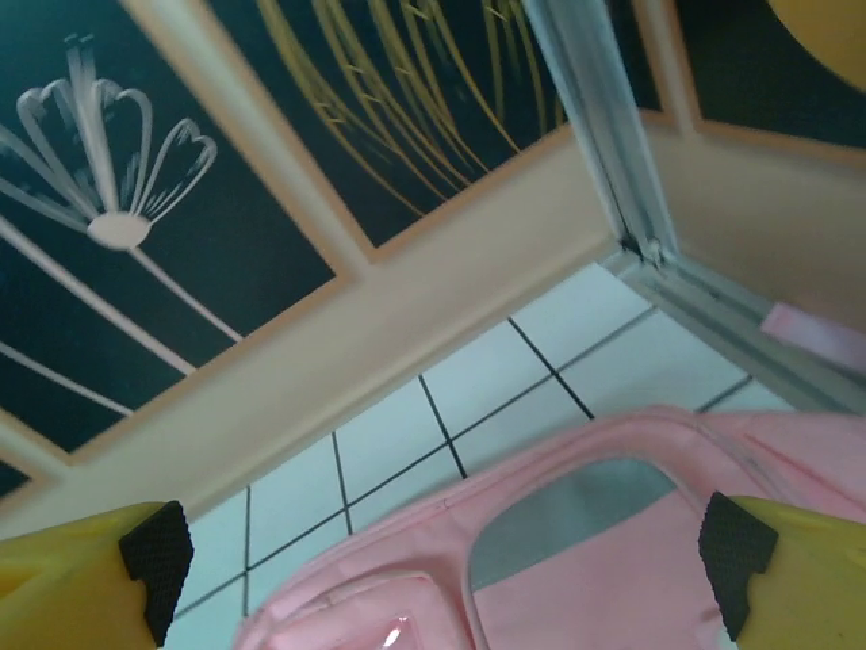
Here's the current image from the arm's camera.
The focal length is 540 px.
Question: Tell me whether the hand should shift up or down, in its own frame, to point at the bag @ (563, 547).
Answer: The gripper should go down.

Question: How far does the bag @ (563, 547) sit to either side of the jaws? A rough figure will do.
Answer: 6 centimetres to the right, more or less.

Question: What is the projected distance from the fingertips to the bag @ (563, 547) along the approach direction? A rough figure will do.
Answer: About 11 centimetres along the axis.

